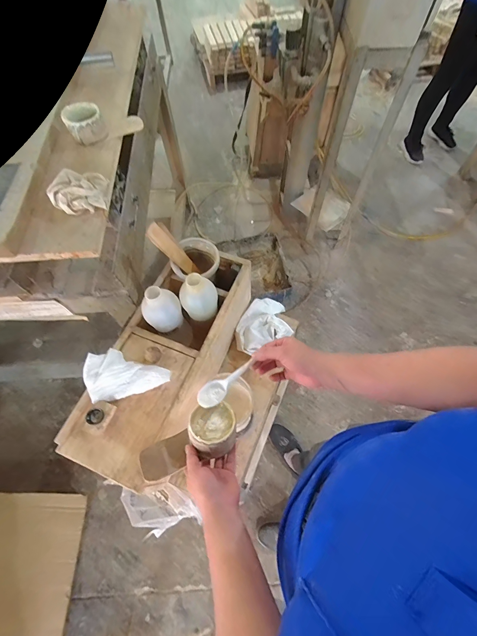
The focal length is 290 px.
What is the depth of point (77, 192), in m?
0.556
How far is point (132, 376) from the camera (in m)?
0.572
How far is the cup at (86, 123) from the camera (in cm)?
65.2
